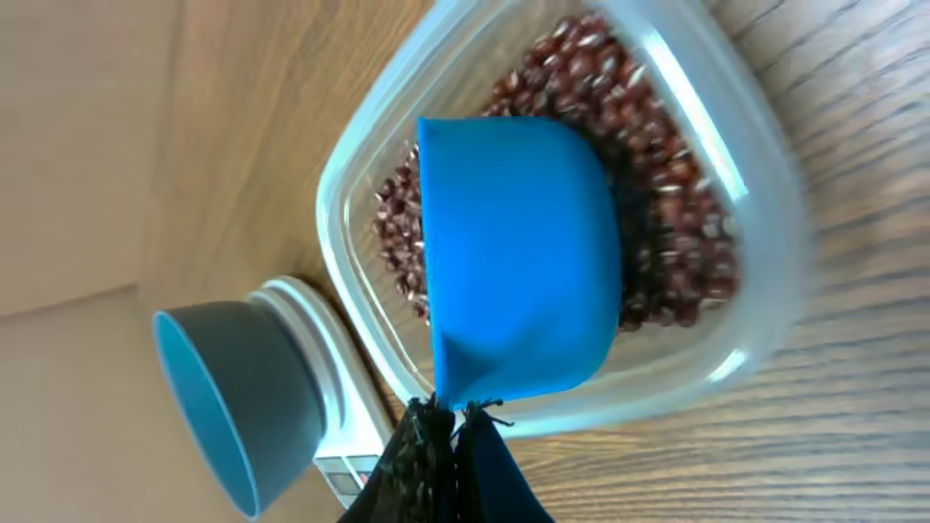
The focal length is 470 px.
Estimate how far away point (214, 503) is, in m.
0.981
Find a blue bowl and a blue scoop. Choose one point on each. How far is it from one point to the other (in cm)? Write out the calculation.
Blue bowl: pixel (247, 392), depth ≈ 29.6 cm
Blue scoop: pixel (520, 237), depth ≈ 11.0 cm
Gap across the image ≈ 17.3 cm
Depth gap = 29.6 - 11.0 = 18.6 cm
Distance = √(gap across the image² + depth gap²) = √(17.3² + 18.6²) = 25.4 cm
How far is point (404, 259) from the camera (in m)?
0.204
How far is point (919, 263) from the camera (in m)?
0.127
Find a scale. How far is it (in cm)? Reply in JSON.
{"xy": [359, 427], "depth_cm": 35.4}
